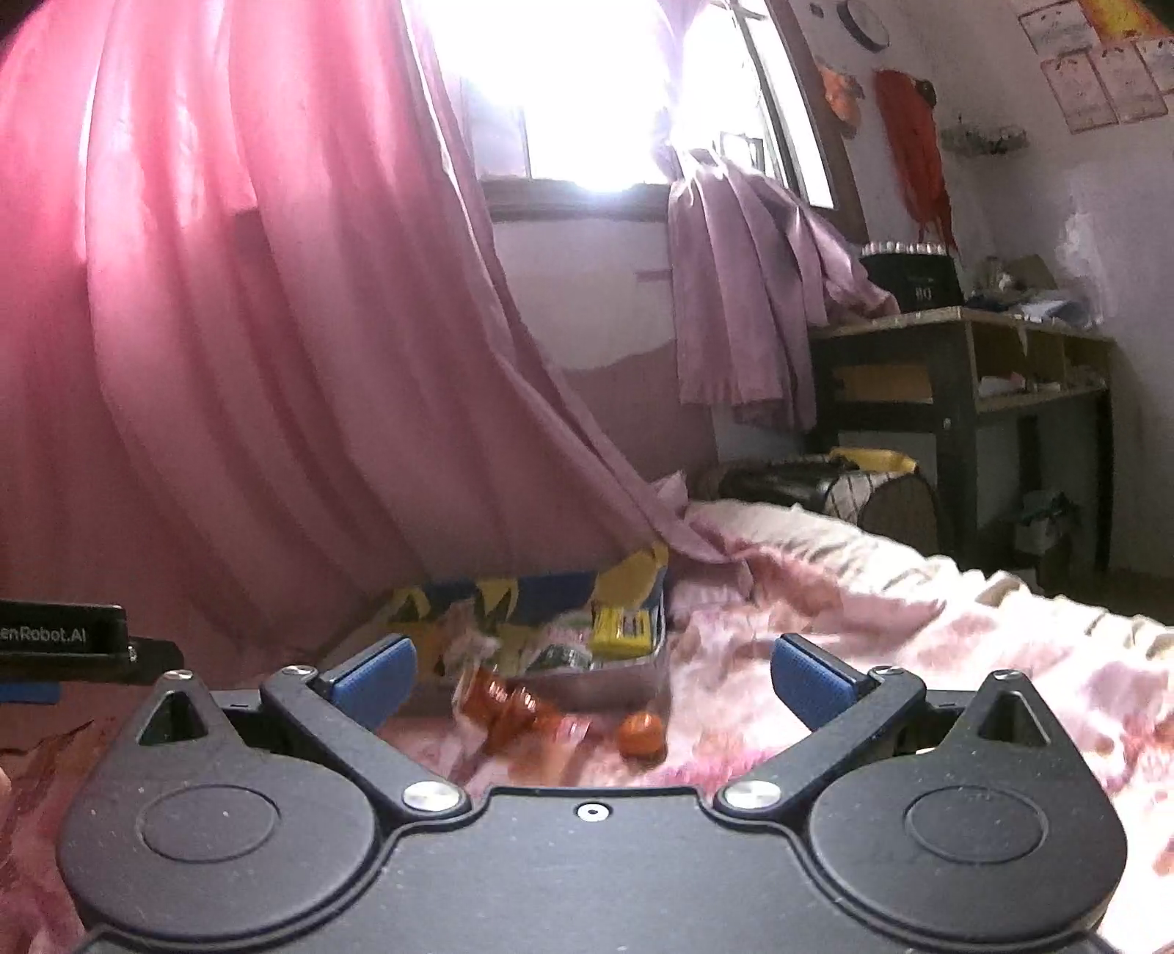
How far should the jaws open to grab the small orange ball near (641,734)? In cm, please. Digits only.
3.5
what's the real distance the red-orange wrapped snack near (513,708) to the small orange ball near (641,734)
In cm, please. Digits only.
9.5
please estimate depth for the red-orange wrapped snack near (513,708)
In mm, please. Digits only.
380
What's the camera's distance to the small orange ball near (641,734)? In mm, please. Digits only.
359
